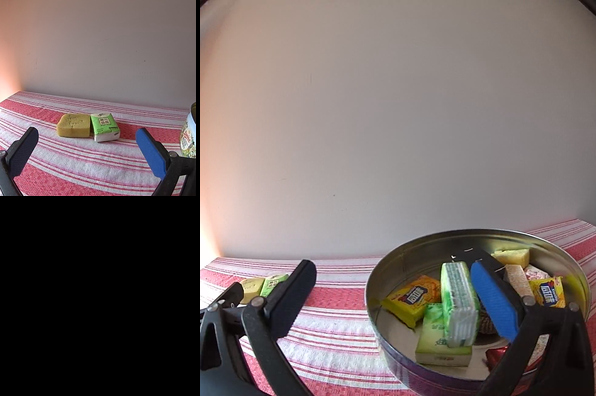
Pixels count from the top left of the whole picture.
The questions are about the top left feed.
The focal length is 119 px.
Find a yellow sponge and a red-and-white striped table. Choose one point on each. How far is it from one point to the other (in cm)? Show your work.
Yellow sponge: pixel (73, 125), depth ≈ 22.7 cm
Red-and-white striped table: pixel (66, 183), depth ≈ 13.4 cm
Gap across the image ≈ 6.7 cm
Depth gap = 22.7 - 13.4 = 9.3 cm
Distance = √(gap across the image² + depth gap²) = √(6.7² + 9.3²) = 11.5 cm
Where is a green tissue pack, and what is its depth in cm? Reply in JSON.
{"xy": [105, 129], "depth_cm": 21.0}
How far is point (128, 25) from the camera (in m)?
0.268
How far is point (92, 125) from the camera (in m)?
0.229
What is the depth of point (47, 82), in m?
0.416
